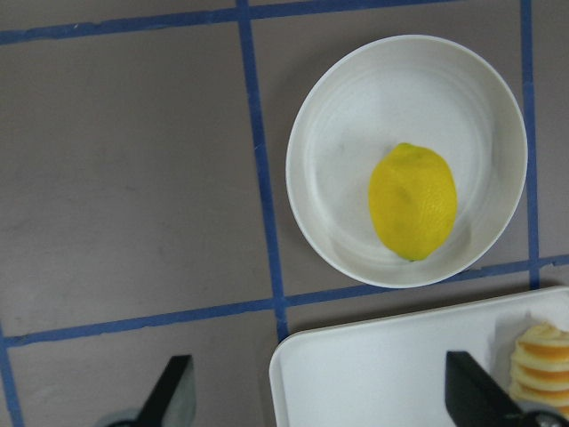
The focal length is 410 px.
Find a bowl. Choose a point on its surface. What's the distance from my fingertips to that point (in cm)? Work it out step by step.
Where the fingertips would meet: at (316, 362), depth: about 16.0 cm
Bowl: at (421, 91), depth: about 34.0 cm
Ahead = object depth - fingertip depth = 34.0 - 16.0 = 18.0 cm
Right of the fingertips: about 10.0 cm
Down from the fingertips: about -15.8 cm
Total distance = sqrt(ahead^2 + right^2 + down^2) = sqrt(18.0^2 + 10.0^2 + (-15.8)^2) = 26.0 cm
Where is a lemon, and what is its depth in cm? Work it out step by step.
Location: (413, 202)
Edge pixels: (377, 165), (448, 236)
Apparent size = sqrt((448 - 377)^2 + (236 - 165)^2) = 100 px
Physical size: about 7.4 cm
Distance from the camera = focal length * physical size / apparent size = 410 * 7.4 / 100 = 30.3 cm
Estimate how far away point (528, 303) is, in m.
0.384
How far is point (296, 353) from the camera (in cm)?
37.1
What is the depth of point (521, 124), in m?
0.329
